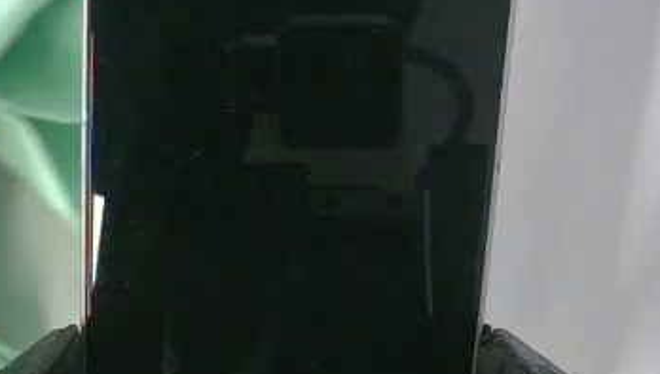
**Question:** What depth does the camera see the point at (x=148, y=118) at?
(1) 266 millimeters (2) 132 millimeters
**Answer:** 2

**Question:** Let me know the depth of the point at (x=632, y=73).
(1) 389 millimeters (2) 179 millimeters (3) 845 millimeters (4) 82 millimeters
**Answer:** 2

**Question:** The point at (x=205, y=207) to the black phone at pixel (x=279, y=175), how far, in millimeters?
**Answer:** 13 millimeters

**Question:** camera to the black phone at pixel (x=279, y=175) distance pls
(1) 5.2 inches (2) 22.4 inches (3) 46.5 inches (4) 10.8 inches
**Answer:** 1

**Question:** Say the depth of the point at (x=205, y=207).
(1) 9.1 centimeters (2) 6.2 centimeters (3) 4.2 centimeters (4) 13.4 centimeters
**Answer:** 4

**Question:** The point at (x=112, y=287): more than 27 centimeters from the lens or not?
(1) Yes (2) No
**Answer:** 2

